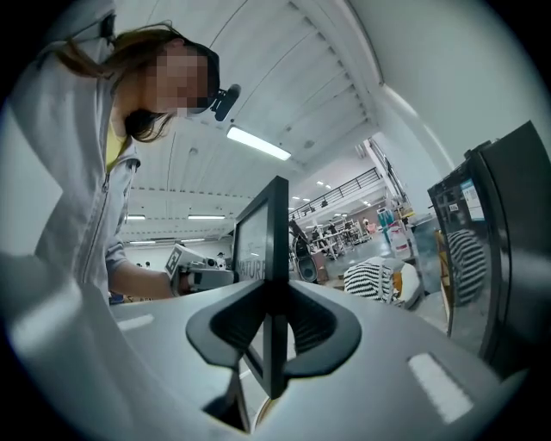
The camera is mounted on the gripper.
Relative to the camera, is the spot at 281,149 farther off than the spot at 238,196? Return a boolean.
False

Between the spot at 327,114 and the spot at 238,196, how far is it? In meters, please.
3.11 metres

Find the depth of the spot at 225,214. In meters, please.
4.63 metres

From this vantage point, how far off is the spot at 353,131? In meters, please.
2.24 metres

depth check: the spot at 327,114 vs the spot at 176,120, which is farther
The spot at 327,114

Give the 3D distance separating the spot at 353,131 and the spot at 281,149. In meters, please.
1.73 metres

